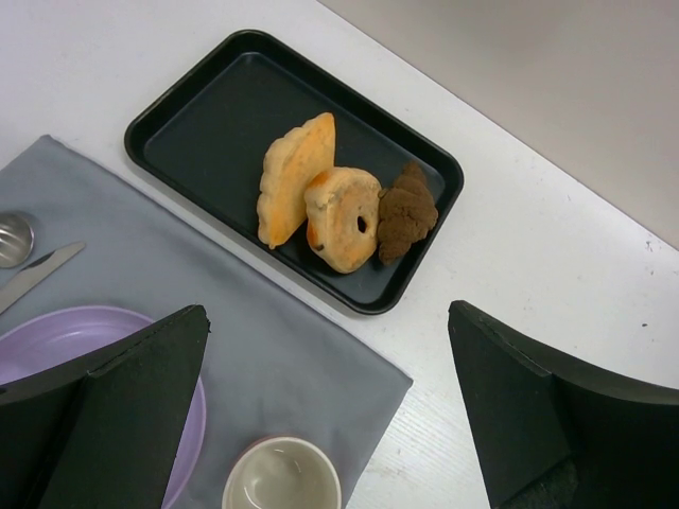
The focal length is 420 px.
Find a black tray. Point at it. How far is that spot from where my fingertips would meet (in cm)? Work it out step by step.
Where the fingertips would meet: at (326, 311), depth: about 14.9 cm
Black tray: at (204, 137), depth: about 47.9 cm
Forward = object depth - fingertip depth = 47.9 - 14.9 = 33.0 cm
Right of the fingertips: about -15.2 cm
Down from the fingertips: about -15.7 cm
Straight-line distance = sqrt(forward^2 + right^2 + down^2) = sqrt(33.0^2 + (-15.2)^2 + (-15.7)^2) = 39.6 cm
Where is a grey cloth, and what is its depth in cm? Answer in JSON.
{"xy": [283, 371], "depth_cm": 40.7}
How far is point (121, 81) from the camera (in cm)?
47.9
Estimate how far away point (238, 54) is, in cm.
52.9
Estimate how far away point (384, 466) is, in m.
0.40
